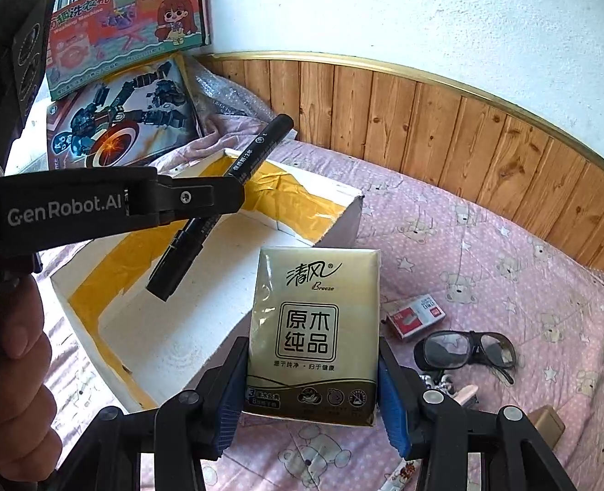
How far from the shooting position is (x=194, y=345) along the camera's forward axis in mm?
298

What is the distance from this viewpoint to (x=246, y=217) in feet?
1.502

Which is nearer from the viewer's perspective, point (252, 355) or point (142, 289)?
point (252, 355)

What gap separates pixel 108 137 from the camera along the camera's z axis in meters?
0.553

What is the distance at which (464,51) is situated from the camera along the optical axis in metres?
0.353

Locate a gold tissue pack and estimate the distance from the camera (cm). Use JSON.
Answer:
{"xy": [315, 331], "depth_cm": 10.4}

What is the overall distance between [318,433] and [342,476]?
0.170 feet

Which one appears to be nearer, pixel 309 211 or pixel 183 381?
pixel 183 381

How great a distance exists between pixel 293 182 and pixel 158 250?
208 mm

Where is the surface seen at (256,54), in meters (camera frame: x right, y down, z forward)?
(-0.118, -0.494, 0.598)

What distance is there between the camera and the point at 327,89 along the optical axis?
1.852 ft

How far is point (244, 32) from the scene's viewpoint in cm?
57.4

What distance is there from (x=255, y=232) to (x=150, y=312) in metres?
0.198

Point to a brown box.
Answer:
(546, 422)

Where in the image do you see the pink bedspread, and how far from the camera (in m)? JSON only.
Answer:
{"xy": [516, 280], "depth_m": 0.363}

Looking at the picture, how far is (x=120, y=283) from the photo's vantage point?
0.317 m

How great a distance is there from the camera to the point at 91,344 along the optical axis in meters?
0.182

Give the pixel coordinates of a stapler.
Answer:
(461, 394)

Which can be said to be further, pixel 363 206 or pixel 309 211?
pixel 363 206

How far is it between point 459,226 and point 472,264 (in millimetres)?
93

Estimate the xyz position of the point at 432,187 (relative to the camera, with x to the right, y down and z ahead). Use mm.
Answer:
(268, -124, 532)
